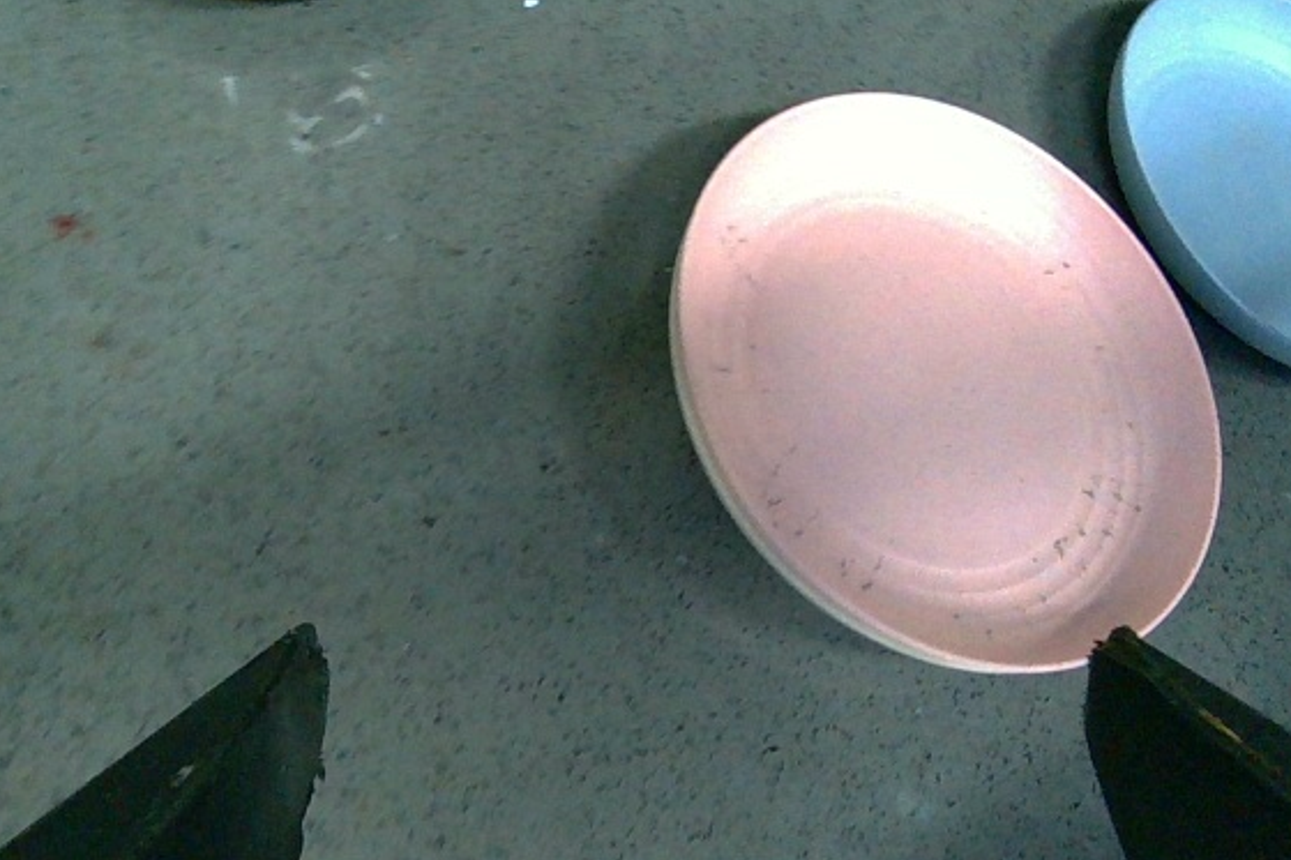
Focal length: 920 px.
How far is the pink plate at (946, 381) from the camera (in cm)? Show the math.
True span ≈ 21.2 cm
Opposite edges: (722, 166), (1168, 613)
Span in pixels = sqrt((1168 - 722)^2 + (613 - 166)^2) = 631 px
Distance from the camera = focal length * true span / span in pixels = 920 * 21.2 / 631 = 30.9 cm
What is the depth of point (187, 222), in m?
0.29
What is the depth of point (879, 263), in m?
0.35
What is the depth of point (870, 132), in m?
0.35
